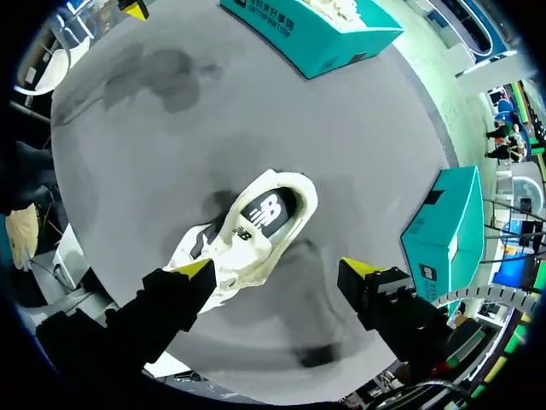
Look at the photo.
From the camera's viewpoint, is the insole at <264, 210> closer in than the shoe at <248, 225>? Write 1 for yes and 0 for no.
0

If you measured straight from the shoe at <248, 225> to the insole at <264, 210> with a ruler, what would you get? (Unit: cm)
My estimate is 4.8 cm.

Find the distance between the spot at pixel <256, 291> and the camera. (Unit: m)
About 0.288 m from the camera.

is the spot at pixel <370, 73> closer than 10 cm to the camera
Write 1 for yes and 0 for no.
0

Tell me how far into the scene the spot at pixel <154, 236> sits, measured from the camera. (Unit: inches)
That's 10.0 in.

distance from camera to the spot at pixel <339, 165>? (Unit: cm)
31.5 cm, roughly.

